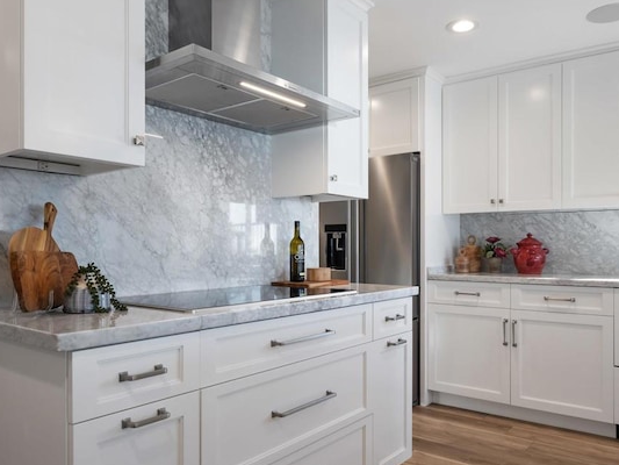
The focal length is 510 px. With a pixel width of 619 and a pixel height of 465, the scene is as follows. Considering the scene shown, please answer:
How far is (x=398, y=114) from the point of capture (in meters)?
3.80

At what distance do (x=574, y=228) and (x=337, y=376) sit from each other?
2.50 metres

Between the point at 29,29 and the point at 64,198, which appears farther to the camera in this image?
the point at 64,198

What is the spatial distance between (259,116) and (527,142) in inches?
83.6

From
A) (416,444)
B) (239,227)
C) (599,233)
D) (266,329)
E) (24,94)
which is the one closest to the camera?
(24,94)

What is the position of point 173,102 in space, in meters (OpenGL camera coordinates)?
(-0.56, 0.53, -2.12)

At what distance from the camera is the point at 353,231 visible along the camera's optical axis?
151 inches

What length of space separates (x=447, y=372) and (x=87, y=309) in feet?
9.14

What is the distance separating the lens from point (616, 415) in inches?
116

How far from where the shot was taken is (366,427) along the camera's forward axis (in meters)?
2.18

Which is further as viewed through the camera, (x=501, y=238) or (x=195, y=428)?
(x=501, y=238)

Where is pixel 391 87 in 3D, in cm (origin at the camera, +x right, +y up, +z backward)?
(62, 109, -385)

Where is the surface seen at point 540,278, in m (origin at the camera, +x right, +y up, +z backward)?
(1.47, -0.29, -3.21)

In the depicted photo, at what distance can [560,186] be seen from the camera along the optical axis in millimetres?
3407

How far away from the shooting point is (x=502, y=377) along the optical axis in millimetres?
3368

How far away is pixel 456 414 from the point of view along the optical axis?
347 cm

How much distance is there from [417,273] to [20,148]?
2795 mm

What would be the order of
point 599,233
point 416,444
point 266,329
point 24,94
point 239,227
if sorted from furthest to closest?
point 599,233
point 416,444
point 239,227
point 266,329
point 24,94

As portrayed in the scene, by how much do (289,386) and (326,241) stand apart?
213 cm

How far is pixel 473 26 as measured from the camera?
2983 mm

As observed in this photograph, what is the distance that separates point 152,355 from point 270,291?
2.78ft

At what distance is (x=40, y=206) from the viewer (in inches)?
68.8
